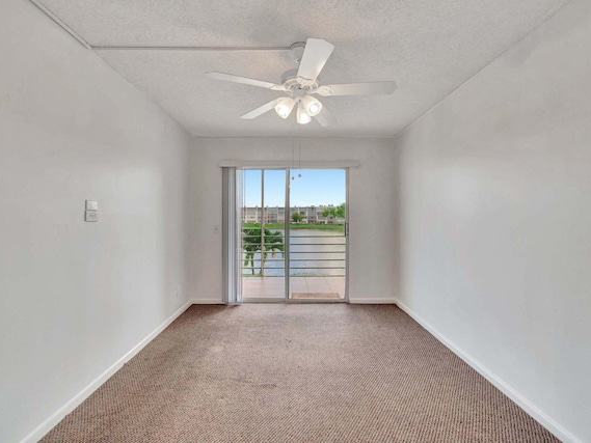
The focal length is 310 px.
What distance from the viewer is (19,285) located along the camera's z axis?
155cm

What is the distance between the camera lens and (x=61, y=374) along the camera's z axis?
1.83 meters

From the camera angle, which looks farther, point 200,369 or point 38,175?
point 200,369

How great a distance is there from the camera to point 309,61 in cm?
166

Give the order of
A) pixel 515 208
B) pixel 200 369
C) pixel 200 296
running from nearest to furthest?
1. pixel 515 208
2. pixel 200 369
3. pixel 200 296

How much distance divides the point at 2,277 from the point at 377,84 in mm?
2157

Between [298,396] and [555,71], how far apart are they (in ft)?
8.13

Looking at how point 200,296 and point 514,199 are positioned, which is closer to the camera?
point 514,199

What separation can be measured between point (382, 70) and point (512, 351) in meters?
2.16

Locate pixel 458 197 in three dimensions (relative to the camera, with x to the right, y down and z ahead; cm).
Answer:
(142, -21, 272)

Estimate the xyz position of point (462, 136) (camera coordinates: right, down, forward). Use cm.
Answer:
(141, -72, 264)

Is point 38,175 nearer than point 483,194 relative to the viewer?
Yes

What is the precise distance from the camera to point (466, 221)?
2591 millimetres

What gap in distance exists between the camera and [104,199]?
2237mm

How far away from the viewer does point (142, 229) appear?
281cm

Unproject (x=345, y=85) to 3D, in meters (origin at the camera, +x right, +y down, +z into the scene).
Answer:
(0.30, -0.81, 1.86)

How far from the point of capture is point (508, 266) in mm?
2081

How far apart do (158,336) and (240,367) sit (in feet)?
3.61

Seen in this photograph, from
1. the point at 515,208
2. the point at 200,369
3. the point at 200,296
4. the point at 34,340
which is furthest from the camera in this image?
the point at 200,296

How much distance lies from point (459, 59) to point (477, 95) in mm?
363

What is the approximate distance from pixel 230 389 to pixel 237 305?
6.77 ft

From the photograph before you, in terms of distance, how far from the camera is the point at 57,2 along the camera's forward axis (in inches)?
64.4

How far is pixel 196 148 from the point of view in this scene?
4251mm
